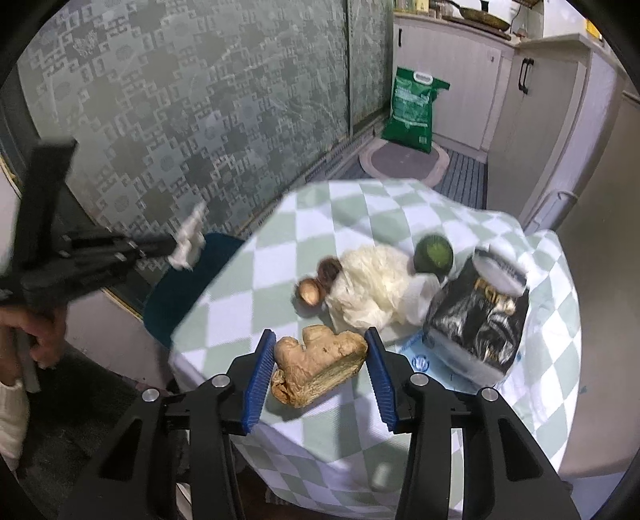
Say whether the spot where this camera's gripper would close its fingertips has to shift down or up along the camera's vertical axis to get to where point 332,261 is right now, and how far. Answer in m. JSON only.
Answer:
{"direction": "up", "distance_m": 0.042}

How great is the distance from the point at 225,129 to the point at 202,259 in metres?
0.277

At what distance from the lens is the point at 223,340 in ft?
0.461

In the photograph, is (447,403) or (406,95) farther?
(406,95)

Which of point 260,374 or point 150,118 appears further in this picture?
point 150,118

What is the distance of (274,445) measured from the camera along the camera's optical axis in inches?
4.55

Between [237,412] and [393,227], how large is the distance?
0.162m

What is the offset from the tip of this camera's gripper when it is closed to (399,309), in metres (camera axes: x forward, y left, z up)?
(0.009, -0.046, 0.013)

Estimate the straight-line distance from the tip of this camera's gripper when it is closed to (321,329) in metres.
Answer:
0.015

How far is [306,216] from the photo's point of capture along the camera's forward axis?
19.4 cm

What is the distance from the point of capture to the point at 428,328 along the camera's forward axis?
11.4 centimetres

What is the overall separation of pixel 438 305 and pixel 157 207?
470 mm

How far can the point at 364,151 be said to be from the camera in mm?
1045

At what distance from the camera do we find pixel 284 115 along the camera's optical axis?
55.4 centimetres

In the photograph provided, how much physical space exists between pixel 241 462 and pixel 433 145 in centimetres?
154.1

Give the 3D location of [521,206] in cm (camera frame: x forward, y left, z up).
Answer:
(37.6, -42.9, 13.4)

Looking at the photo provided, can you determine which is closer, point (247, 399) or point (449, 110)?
point (247, 399)

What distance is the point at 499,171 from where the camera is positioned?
0.645m

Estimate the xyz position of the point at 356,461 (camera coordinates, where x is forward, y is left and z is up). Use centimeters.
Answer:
(9.3, -1.8, -9.4)

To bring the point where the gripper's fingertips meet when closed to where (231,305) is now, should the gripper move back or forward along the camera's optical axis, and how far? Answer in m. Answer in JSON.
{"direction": "forward", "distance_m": 0.023}

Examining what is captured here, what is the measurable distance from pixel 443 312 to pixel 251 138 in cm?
56.1

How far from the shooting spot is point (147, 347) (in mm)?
420

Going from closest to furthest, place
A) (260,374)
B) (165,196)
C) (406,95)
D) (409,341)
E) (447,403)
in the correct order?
(447,403) < (260,374) < (409,341) < (165,196) < (406,95)

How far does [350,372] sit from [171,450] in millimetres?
88

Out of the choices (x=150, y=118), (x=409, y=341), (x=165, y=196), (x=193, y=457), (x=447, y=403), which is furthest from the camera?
(x=165, y=196)

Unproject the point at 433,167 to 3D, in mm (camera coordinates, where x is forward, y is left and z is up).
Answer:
(986, -533, 480)

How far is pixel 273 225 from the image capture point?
185mm
